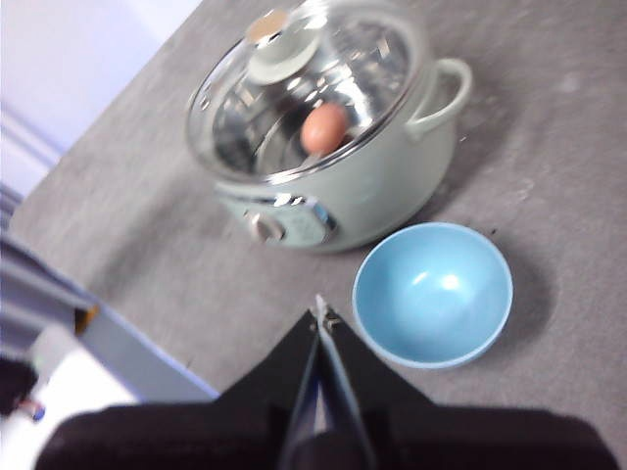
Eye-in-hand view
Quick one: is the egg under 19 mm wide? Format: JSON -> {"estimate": false}
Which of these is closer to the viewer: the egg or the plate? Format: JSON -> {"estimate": "plate"}
